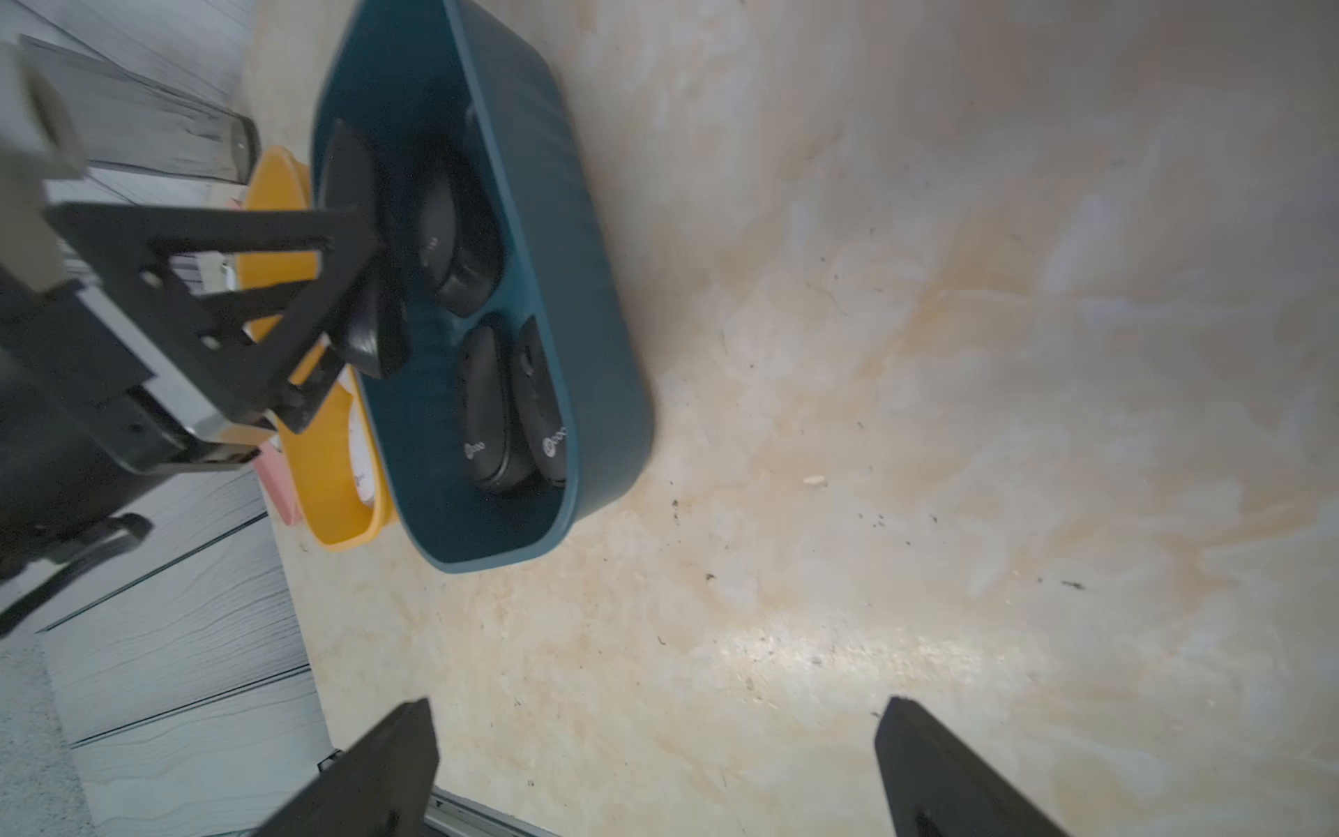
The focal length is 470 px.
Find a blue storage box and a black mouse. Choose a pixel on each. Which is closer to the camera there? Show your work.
Blue storage box: pixel (471, 74), depth ≈ 16.9 cm
Black mouse: pixel (499, 463), depth ≈ 25.8 cm
Depths: 16.9 < 25.8
Answer: blue storage box
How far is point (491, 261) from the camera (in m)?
0.262
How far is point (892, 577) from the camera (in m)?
0.174
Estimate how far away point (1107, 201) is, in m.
0.126
